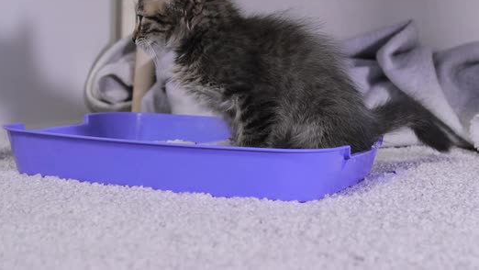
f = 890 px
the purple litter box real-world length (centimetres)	35.0
